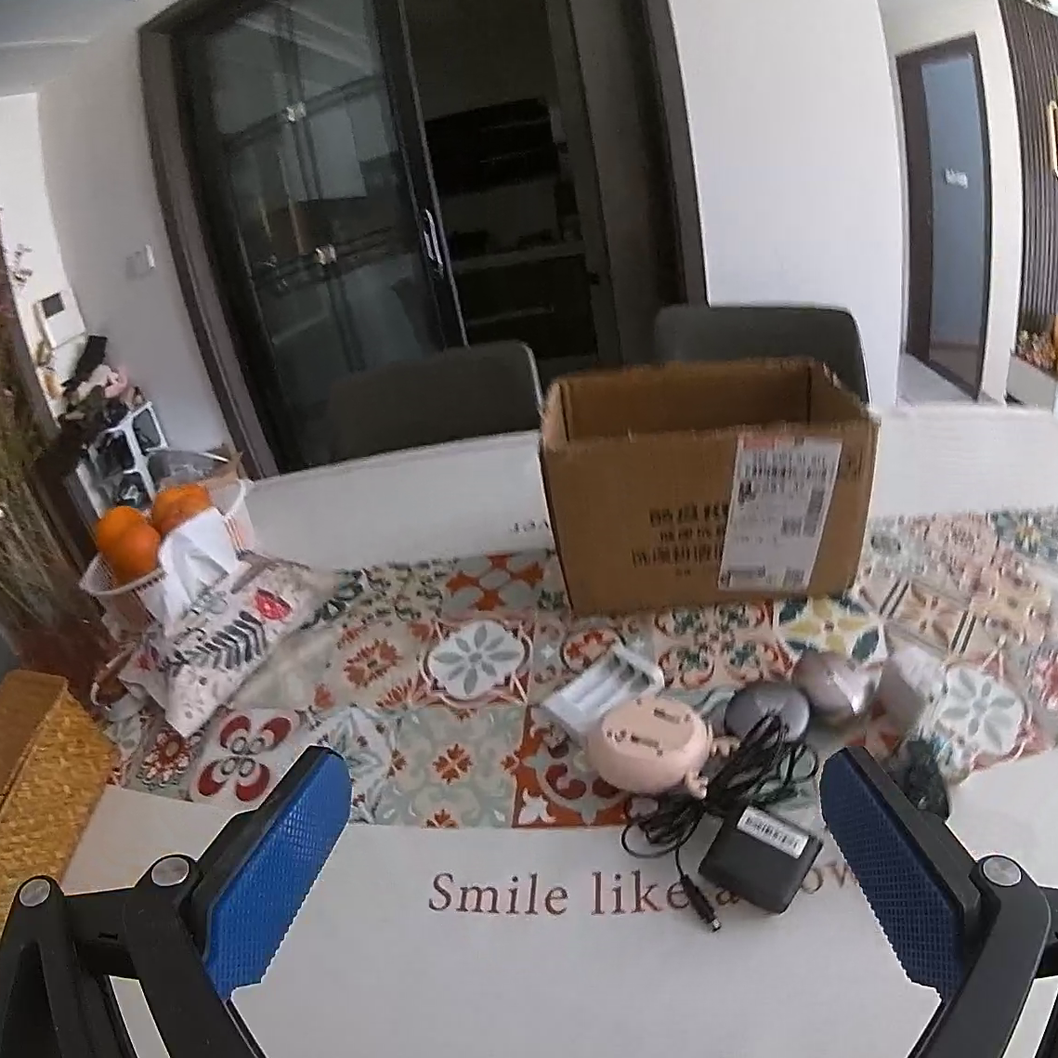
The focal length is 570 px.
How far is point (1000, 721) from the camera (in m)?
0.315
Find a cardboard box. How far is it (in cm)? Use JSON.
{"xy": [656, 522], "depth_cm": 39.6}
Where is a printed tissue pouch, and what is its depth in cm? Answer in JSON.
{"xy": [191, 669], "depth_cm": 40.0}
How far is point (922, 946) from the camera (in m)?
0.061
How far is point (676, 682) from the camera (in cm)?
39.4
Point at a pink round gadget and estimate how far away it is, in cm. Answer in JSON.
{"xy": [650, 744], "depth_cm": 31.5}
